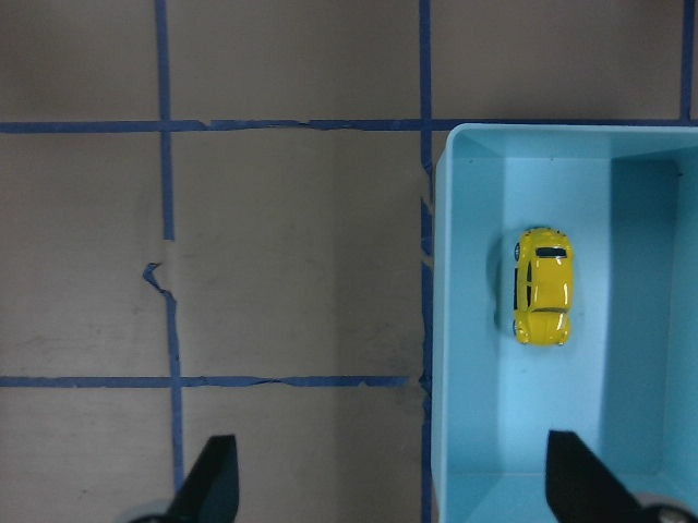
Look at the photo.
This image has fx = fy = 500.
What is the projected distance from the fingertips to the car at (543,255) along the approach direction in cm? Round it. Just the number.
28
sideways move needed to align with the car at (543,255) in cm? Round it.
15 to the right
